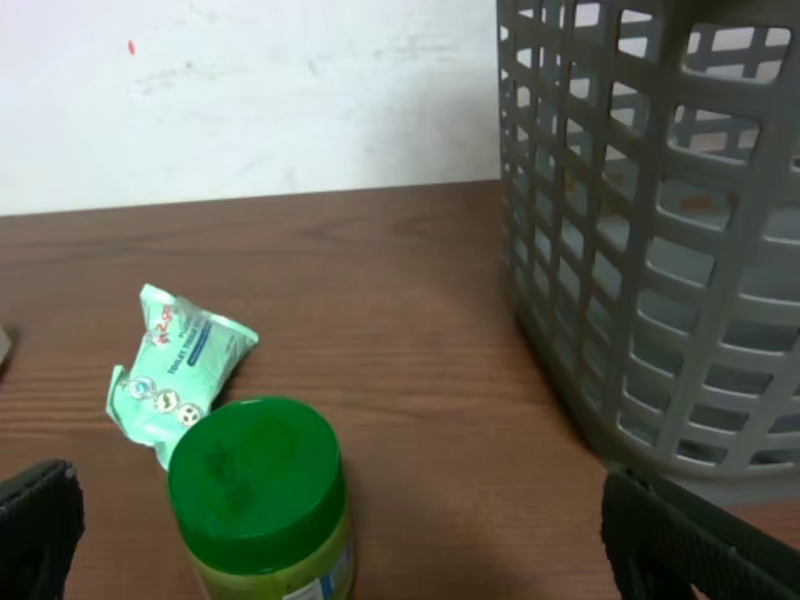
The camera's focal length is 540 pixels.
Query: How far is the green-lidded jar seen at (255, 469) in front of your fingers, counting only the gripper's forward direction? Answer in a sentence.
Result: The approach-axis offset between the TCP and the green-lidded jar seen at (255, 469) is 8.4 centimeters.
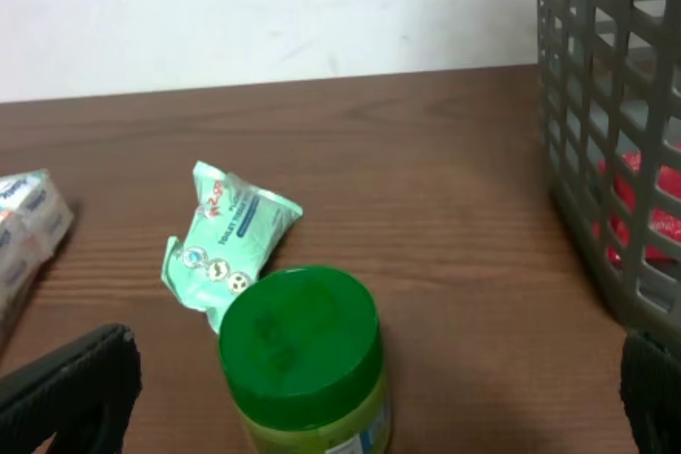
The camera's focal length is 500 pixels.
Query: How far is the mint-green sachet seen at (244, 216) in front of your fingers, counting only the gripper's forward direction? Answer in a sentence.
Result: The approach-axis offset between the TCP and the mint-green sachet seen at (244, 216) is 22.0 centimeters.
